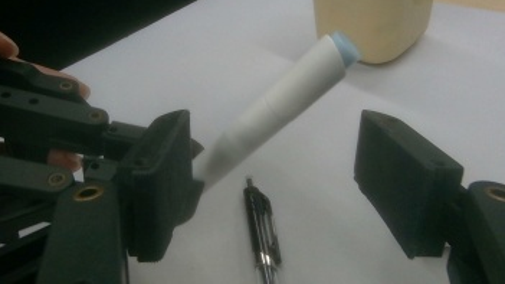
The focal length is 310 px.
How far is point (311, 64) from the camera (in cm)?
9.0
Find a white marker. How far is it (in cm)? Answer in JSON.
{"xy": [315, 72], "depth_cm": 9.0}
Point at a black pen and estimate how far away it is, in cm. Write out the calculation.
Location: (264, 234)
Endpoints: (251, 232), (273, 228)
Span in the image = sqrt((273 - 251)**2 + (232 - 228)**2) = 22 px
True span ~ 1.3 cm
Distance from the camera = focal length * true span / span in the image = 310 * 1.3 / 22 = 18.3 cm
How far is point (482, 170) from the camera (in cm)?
18.7
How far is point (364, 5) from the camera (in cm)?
24.4
